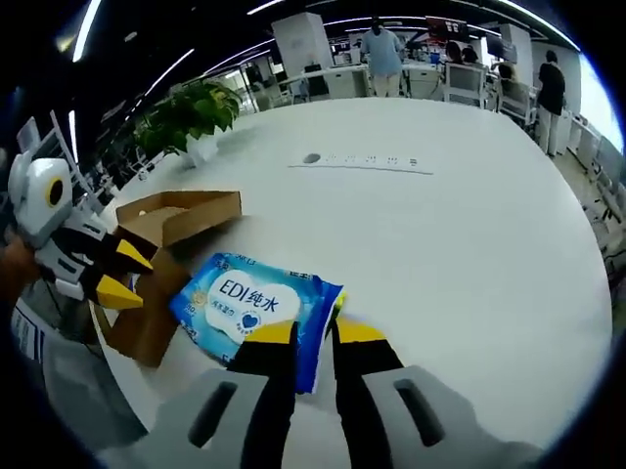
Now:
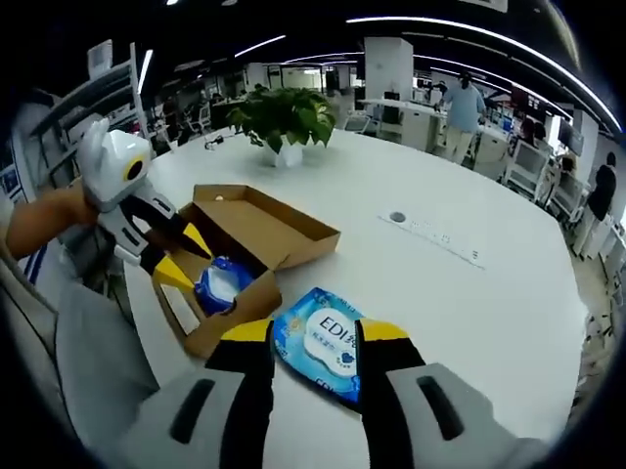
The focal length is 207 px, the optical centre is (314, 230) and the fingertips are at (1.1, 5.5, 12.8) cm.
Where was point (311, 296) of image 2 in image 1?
[212, 264]
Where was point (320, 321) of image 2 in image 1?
[220, 287]
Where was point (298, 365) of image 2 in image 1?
[207, 345]
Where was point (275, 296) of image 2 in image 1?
[180, 275]
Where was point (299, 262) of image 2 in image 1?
[194, 233]
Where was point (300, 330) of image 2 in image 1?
[203, 303]
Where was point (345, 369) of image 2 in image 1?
[248, 335]
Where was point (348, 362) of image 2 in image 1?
[251, 327]
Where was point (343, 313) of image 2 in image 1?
[244, 270]
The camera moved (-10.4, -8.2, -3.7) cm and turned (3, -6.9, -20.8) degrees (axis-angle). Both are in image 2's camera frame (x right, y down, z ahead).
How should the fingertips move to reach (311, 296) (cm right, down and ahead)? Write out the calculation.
In image 1: (212, 264)
Lens distortion: too large to triangulate
Depth: about 28.3 cm
Right of the camera: about -0.4 cm
Down from the camera: about 9.4 cm
From the fingertips = (right, down, depth) - fingertips = (-0.4, 9.4, 28.3) - (1.1, 5.5, 12.8) = (-1.5, 3.9, 15.5) cm
Is that point where the fingertips would close? no
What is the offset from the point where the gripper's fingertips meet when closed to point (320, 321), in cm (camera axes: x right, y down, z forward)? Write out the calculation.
In image 1: (220, 287)
Lens distortion: too large to triangulate
Depth: about 25.0 cm
Right of the camera: about 0.8 cm
Down from the camera: about 11.9 cm
From the fingertips = (right, down, depth) - fingertips = (0.8, 11.9, 25.0) - (1.1, 5.5, 12.8) = (-0.3, 6.4, 12.2) cm
Is that point where the fingertips would close? no
